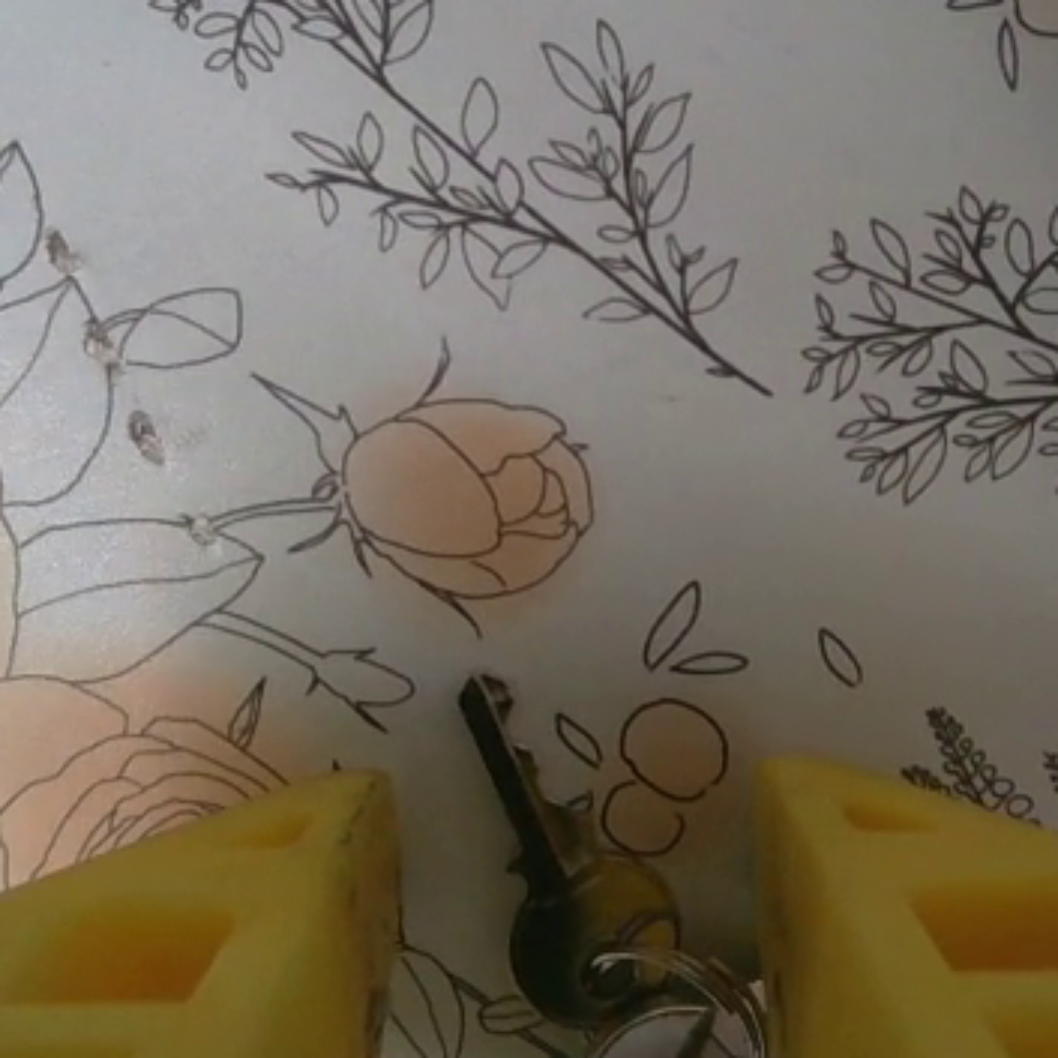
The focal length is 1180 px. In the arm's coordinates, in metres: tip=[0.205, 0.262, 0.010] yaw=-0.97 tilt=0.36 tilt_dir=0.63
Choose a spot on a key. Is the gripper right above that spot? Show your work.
Key: pixel (543, 819)
Spot straight below the gripper: (572, 819)
Error right in the image ≈ -0.002 m
Error up in the image ≈ 0.002 m
Image right, in the arm's axes = (cos(yaw), sin(yaw)) = (cos(-0.97), sin(-0.97)) = (0.565, -0.825)
Image up, in the arm's axes = (-sin(yaw), cos(yaw)) = (0.825, 0.565)
Move = error right × image right + error up × image up = -0.002 × (0.565, -0.825) + 0.002 × (0.825, 0.565) = (0.001, 0.003) m
Goal = tip + move = (0.205, 0.262) + (0.001, 0.003) = (0.206, 0.265) m
Distance to move = √(0.001² + 0.003²) = 0.003 m
Lined up (within 0.02 m)? 0.003 < 0.02, so yes
